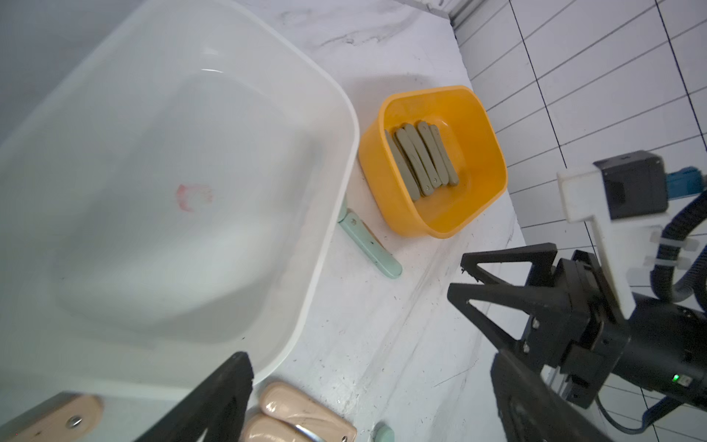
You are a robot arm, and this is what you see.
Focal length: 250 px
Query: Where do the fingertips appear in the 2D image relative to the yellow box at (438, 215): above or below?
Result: below
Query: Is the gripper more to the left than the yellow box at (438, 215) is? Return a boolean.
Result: true
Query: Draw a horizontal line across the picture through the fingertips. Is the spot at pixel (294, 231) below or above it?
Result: above
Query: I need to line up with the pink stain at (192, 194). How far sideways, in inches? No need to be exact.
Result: left 6 in
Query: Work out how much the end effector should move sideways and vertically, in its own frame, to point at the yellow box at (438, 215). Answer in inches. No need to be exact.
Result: right 4 in; down 3 in
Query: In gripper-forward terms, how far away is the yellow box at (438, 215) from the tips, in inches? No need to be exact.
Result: 11 in
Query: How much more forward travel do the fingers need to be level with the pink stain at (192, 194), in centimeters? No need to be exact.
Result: 13 cm
